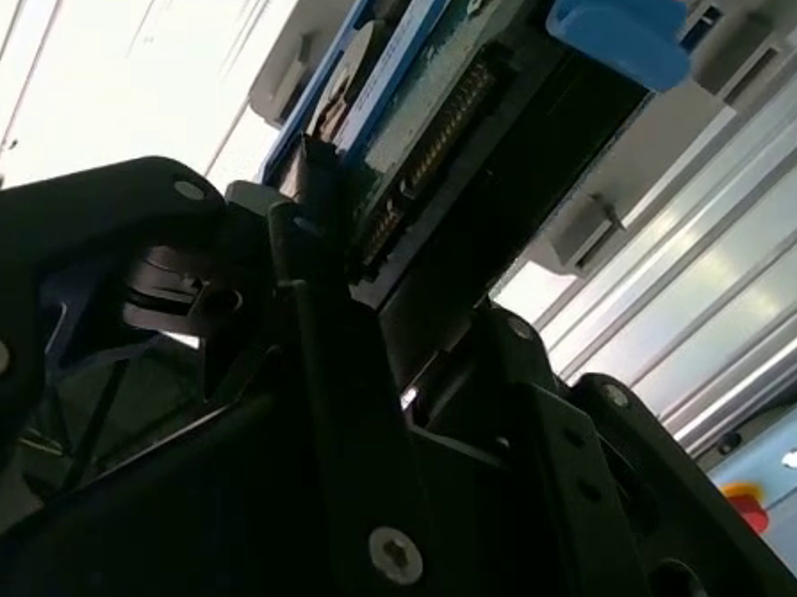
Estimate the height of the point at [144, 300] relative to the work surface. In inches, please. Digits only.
10.5
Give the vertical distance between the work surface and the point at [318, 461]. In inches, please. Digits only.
11.9
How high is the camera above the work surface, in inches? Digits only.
13.9
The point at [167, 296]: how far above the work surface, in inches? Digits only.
10.4
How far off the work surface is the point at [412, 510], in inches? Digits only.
12.0
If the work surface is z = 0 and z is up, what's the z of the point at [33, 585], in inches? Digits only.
12.6
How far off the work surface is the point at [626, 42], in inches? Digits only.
10.1
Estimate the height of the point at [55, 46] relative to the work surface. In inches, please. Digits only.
0.0
